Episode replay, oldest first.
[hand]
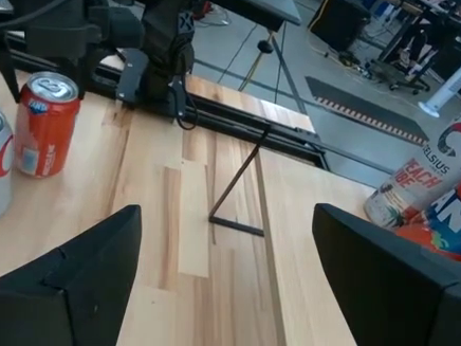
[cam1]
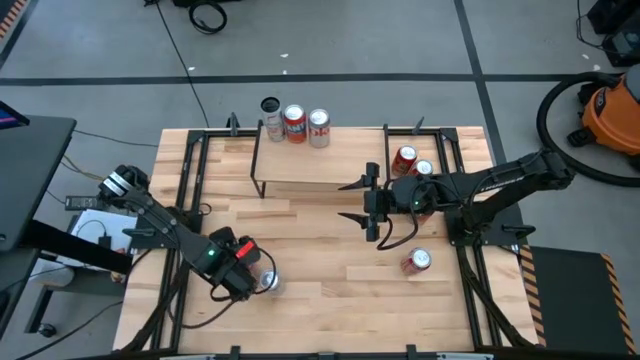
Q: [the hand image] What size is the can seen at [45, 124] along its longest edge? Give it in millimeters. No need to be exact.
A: Estimated 128 mm.
